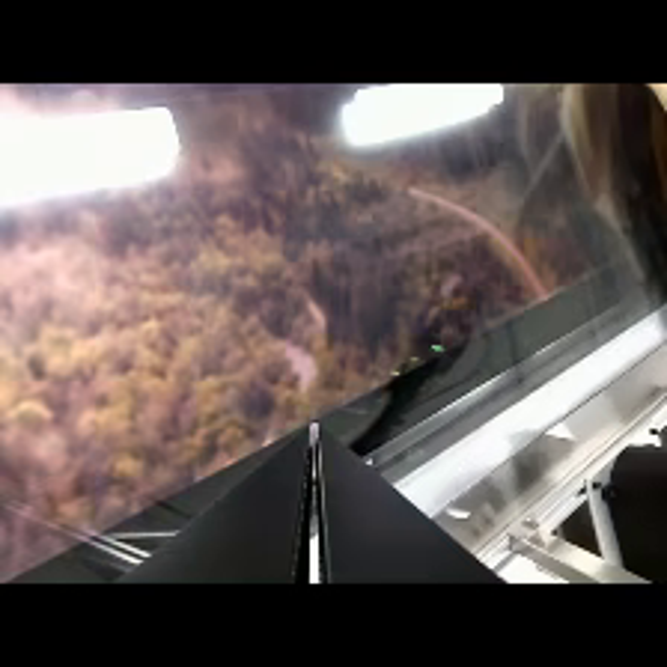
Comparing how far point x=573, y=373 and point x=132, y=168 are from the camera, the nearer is point x=132, y=168.
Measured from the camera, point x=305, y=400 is 47 cm away.
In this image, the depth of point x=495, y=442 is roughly 60 cm.
